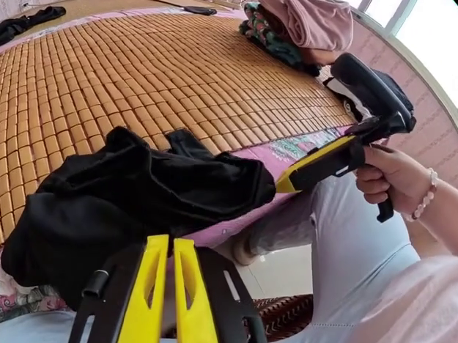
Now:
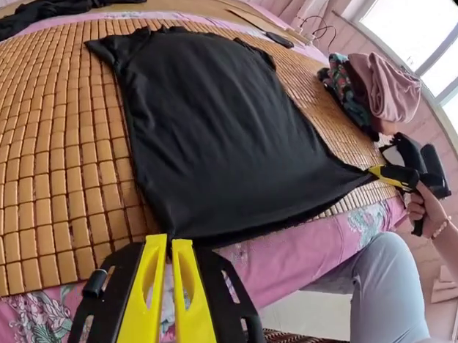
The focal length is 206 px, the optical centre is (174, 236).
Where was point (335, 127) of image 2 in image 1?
[255, 69]
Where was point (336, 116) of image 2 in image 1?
[259, 60]
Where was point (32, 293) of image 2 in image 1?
out of view
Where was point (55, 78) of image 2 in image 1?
out of view
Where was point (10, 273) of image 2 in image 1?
out of view
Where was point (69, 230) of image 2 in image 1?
out of view
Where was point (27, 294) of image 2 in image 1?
out of view
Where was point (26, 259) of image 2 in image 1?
out of view
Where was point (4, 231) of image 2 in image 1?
out of view
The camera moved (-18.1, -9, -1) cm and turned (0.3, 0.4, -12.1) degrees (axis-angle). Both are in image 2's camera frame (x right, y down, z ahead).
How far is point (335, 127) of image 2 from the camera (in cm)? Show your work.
In image 1: (255, 69)
Lens distortion: too large to triangulate
Estimated depth ≈ 49.9 cm
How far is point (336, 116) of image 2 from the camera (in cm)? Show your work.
In image 1: (259, 60)
Lens distortion: too large to triangulate
Estimated depth ≈ 53.4 cm
